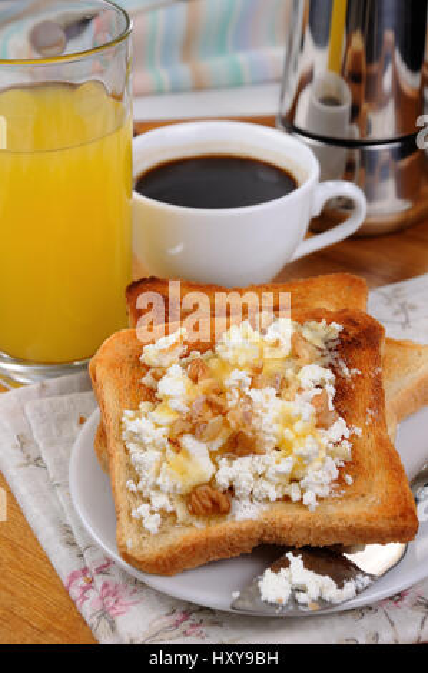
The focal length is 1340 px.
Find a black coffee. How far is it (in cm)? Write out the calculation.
Location: (215, 182)
Endpoints: (136, 182), (297, 182)
Size in the image = 297 − 136 = 161 px
Actual size ≈ 7.2 cm
Distance from the camera = focal length × actual size / size in the image = 1340 × 7.2 / 161 = 59.9 cm
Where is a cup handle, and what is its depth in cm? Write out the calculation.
Location: (341, 228)
Endpoints: (294, 261), (354, 185)
Size in the image = √((354 − 294)² + (261 − 185)²) = 97 px
Actual size ≈ 4.5 cm
Distance from the camera = focal length × actual size / size in the image = 1340 × 4.5 / 97 = 62.2 cm
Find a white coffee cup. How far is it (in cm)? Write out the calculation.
Location: (234, 228)
Endpoints: (133, 211), (365, 205)
Size in the image = √((365 − 133)² + (211 − 205)²) = 232 px
Actual size ≈ 10.1 cm
Distance from the camera = focal length × actual size / size in the image = 1340 × 10.1 / 232 = 58.3 cm
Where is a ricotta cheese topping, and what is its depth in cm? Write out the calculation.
Location: (236, 425)
Endpoints: (128, 483), (334, 374)
Size in the image = √((334 − 128)² + (483 − 374)²) = 233 px
Actual size ≈ 8.1 cm
Distance from the camera = focal length × actual size / size in the image = 1340 × 8.1 / 233 = 46.6 cm
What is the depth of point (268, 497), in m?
0.458
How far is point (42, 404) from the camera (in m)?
0.539
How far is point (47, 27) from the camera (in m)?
0.558
